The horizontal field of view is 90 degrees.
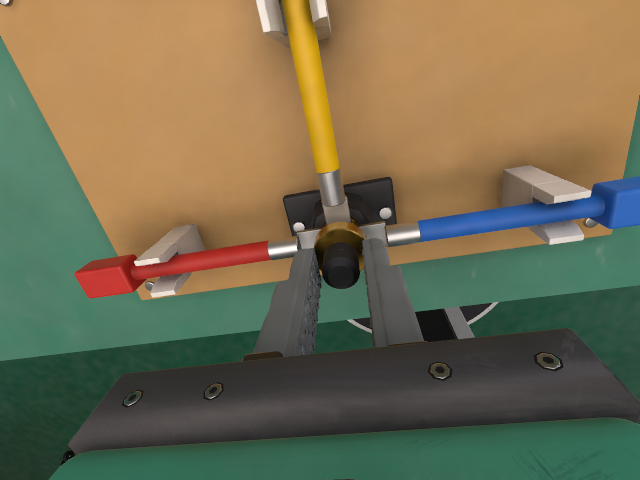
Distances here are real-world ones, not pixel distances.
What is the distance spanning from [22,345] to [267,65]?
0.349 metres

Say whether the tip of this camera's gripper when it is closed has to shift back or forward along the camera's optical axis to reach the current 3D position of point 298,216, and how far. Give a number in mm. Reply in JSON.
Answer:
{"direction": "forward", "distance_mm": 49}

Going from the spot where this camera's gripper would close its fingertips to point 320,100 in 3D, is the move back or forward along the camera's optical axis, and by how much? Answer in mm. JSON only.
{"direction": "back", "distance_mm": 21}

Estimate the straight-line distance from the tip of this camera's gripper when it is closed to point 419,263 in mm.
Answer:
100

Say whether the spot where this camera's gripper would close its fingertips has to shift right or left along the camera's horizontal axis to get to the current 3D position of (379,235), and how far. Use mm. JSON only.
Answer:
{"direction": "right", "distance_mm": 23}

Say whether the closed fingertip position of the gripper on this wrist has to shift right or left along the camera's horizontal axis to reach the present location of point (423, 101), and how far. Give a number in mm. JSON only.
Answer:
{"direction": "right", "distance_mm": 49}

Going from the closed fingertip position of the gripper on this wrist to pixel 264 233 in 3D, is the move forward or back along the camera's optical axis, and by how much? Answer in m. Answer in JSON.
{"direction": "forward", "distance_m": 0.064}

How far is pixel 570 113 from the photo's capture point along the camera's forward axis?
0.599 feet

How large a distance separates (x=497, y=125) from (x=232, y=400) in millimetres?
199

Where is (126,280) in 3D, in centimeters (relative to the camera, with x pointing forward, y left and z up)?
(19.4, 11.8, -2.5)

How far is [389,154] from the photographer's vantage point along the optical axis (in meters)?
0.199

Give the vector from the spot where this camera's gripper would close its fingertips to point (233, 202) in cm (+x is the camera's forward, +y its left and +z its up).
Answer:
(5.6, 7.1, 3.6)

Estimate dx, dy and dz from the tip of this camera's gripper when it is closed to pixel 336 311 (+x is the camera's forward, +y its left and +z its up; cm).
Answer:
(10.0, -0.3, -4.9)

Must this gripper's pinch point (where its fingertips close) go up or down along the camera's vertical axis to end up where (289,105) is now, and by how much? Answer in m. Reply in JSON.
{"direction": "up", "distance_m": 0.091}

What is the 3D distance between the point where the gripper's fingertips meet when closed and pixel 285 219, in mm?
73

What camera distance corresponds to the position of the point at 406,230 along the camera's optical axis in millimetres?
171

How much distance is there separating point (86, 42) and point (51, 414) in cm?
232.9

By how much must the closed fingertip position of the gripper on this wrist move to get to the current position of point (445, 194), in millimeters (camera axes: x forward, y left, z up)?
(44, -71, 40)

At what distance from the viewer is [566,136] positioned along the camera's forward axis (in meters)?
0.188

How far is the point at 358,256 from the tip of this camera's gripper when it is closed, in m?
0.011
